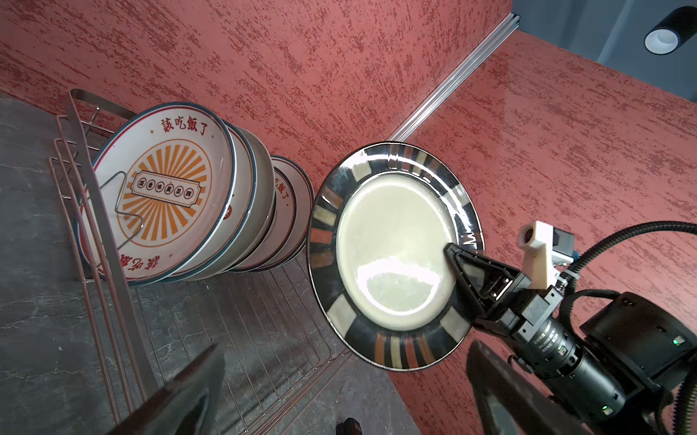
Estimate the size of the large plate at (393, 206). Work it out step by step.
Real span ~ 22.1 cm
Opposite edges: (374, 364), (412, 146)
Apparent span = sqrt((412 - 374)**2 + (364 - 146)**2) = 221 px
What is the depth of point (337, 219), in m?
0.252
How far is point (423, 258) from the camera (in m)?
0.287
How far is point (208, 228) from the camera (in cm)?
24.1
